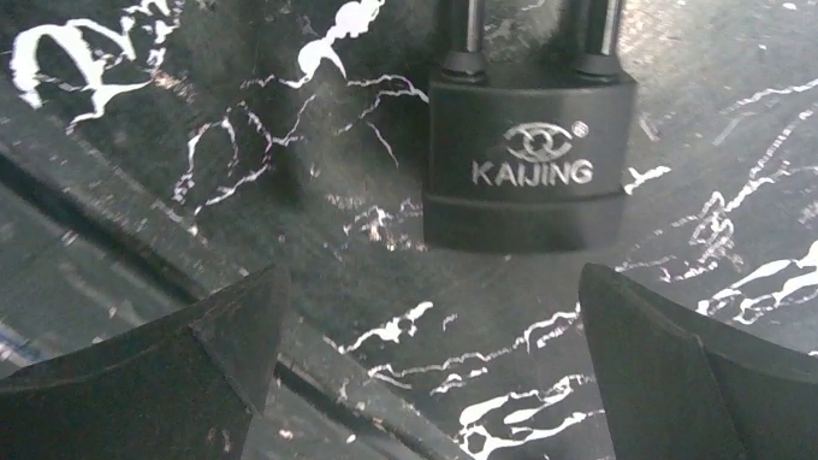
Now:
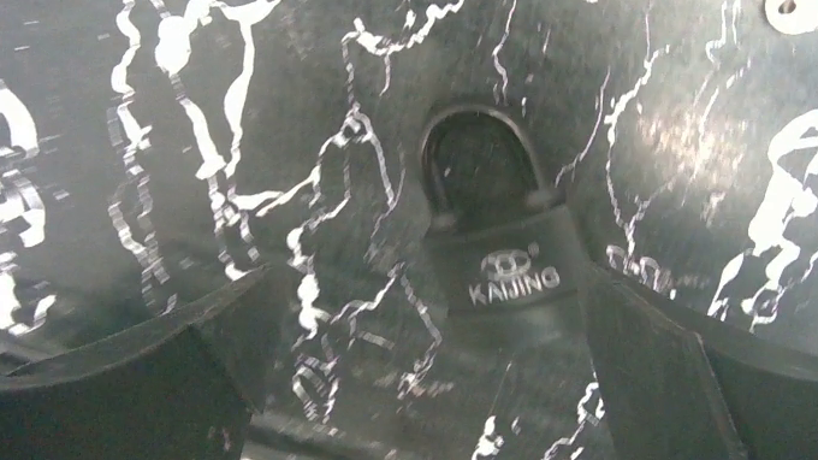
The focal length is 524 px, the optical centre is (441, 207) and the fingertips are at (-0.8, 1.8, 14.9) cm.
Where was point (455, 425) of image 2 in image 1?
[378, 293]
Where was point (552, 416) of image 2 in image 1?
[496, 326]
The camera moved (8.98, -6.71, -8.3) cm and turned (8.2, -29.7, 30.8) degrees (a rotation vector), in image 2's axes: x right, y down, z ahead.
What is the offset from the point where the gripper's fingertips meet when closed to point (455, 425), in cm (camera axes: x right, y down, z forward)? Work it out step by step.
Match in image 1: (378, 293)
Lens distortion: small
With the camera's turn undone = (378, 293) rotated by (-8.2, 29.7, -30.8) degrees = (737, 327)
Shift in x = 737 − 455 = 282 px
Pixels from centre = 737 − 441 = 296 px
Depth = (focal length × move right − pixels from centre × move ahead) / shift = (524 × 8.98 − 296 × (-8.3)) / 282 = (4705.52 − (-2456.8)) / 282 = 7162.32 / 282 = 25.4 cm
Right of the camera = (x − centre x) × depth / focal length = (455 − 441) × 25.4 / 524 = 0.7 cm
Down from the camera = (y − centre y) × depth / focal length = (425 − 207) × 25.4 / 524 = 10.6 cm
Offset = (right, down, depth) − fingertips = (0.7, 10.6, 25.4) − (-0.8, 1.8, 14.9) = (1.5, 8.8, 10.5) cm
Would the fingertips close on that exact spot? no
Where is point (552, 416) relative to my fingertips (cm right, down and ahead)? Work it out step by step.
Match in image 1: (496, 326)
Lens distortion: small
With the camera's turn undone = (496, 326) rotated by (-8.2, 29.7, -30.8) degrees = (916, 301)
Shift in x = 916 − 552 = 364 px
Pixels from centre = 916 − 441 = 475 px
Depth = (focal length × move right − pixels from centre × move ahead) / shift = (524 × 8.98 − 475 × (-8.3)) / 364 = (4705.52 − (-3942.5)) / 364 = 8648.02 / 364 = 23.8 cm
Right of the camera = (x − centre x) × depth / focal length = (552 − 441) × 23.8 / 524 = 5.0 cm
Down from the camera = (y − centre y) × depth / focal length = (416 − 207) × 23.8 / 524 = 9.5 cm
Offset = (right, down, depth) − fingertips = (5.0, 9.5, 23.8) − (-0.8, 1.8, 14.9) = (5.8, 7.7, 8.9) cm
Would the fingertips close on that exact spot? no
